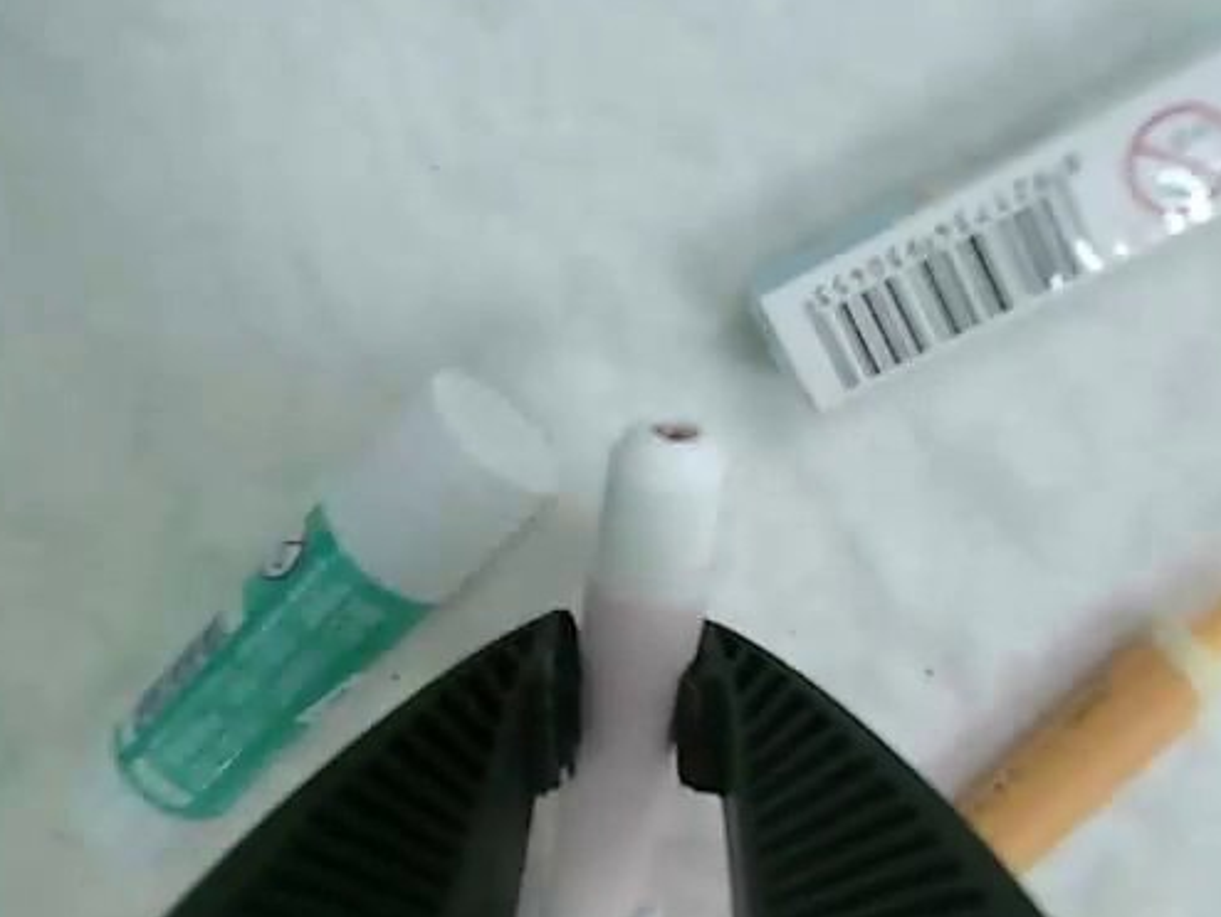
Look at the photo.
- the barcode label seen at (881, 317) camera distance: 0.131 m.
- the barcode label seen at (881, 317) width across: 0.011 m.
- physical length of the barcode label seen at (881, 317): 0.032 m.
